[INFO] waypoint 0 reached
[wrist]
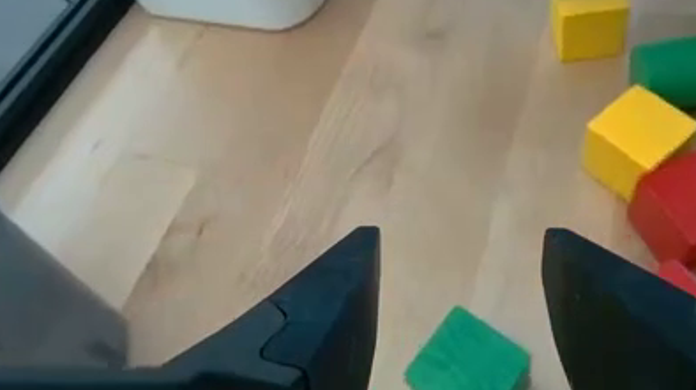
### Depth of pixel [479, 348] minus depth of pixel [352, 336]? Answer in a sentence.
Along the viewing axis, pixel [479, 348] lies beyond pixel [352, 336] by 9.5 cm.

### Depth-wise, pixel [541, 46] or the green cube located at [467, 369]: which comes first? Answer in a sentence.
Looking at pixel [541, 46] and the green cube located at [467, 369], what sits nearer the lens is the green cube located at [467, 369].

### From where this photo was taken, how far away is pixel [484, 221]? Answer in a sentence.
The range from the camera to pixel [484, 221] is 23.2 cm.

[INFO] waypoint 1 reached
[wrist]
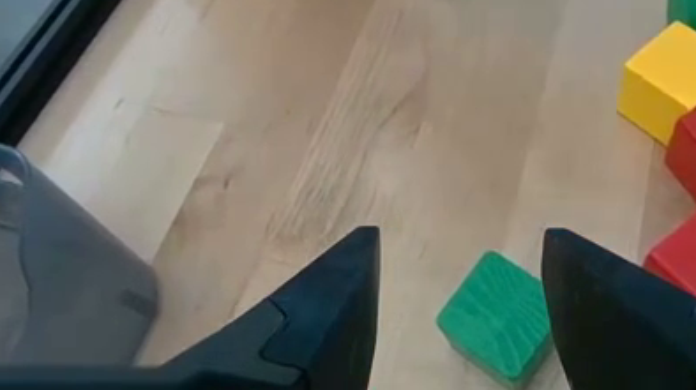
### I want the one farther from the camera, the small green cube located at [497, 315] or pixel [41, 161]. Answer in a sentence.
Of the small green cube located at [497, 315] and pixel [41, 161], the camera is farther from pixel [41, 161].

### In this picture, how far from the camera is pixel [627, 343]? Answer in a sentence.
From the viewpoint of this photo, pixel [627, 343] is 7.1 cm away.

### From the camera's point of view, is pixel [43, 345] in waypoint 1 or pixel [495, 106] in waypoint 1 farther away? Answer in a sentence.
Depth comparison of pixel [495, 106] in waypoint 1 and pixel [43, 345] in waypoint 1: the farther is pixel [495, 106] in waypoint 1.

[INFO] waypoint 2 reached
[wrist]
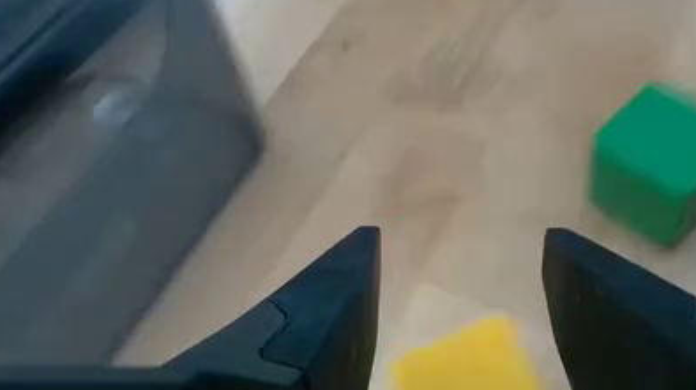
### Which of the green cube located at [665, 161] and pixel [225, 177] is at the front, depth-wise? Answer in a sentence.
Measured from the camera, the closer of the green cube located at [665, 161] and pixel [225, 177] is the green cube located at [665, 161].

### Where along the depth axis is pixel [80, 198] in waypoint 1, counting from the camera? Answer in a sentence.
From the lens, pixel [80, 198] in waypoint 1 is about 28.2 cm away.

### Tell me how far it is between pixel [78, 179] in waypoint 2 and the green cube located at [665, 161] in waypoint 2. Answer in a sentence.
The segment joining pixel [78, 179] in waypoint 2 and the green cube located at [665, 161] in waypoint 2 has a length of 15.2 cm.

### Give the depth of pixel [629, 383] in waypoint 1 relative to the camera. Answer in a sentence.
The distance between the lens and pixel [629, 383] in waypoint 1 is 7.1 cm.

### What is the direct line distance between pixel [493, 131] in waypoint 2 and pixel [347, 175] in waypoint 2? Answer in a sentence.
Between pixel [493, 131] in waypoint 2 and pixel [347, 175] in waypoint 2, the distance is 5.4 cm.

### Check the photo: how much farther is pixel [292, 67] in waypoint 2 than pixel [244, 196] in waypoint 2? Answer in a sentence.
Taking pixel [244, 196] in waypoint 2 as the reference, pixel [292, 67] in waypoint 2 is farther away by 3.3 cm.

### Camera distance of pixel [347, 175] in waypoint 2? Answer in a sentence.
In camera coordinates, pixel [347, 175] in waypoint 2 has a depth of 20.5 cm.

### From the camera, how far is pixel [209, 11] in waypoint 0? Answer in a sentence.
Pixel [209, 11] in waypoint 0 appears at a camera distance of 32.8 cm.

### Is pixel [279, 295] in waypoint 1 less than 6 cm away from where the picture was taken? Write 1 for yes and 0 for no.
0

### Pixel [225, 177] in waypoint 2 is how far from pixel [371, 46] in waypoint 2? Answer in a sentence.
distance from pixel [371, 46] in waypoint 2 to pixel [225, 177] in waypoint 2 is roughly 8.4 cm

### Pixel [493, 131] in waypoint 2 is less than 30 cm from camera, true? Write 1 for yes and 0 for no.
1

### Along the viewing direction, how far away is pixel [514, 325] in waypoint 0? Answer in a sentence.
The estimated depth of pixel [514, 325] in waypoint 0 from the camera is 20.8 cm.

